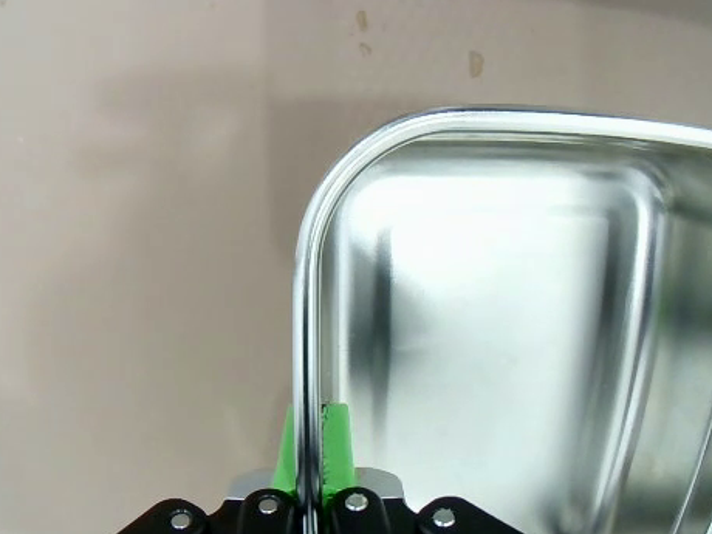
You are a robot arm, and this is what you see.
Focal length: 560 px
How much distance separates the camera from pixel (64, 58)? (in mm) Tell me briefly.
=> That's 241 mm.
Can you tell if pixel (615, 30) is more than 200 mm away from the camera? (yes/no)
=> Yes.
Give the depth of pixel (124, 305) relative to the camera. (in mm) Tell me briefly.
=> About 269 mm from the camera.
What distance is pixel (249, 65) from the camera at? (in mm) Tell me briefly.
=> Around 250 mm.
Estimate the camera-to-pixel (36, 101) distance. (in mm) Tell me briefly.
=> Its depth is about 244 mm.
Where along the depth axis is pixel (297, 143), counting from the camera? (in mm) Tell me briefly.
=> It's 259 mm away.
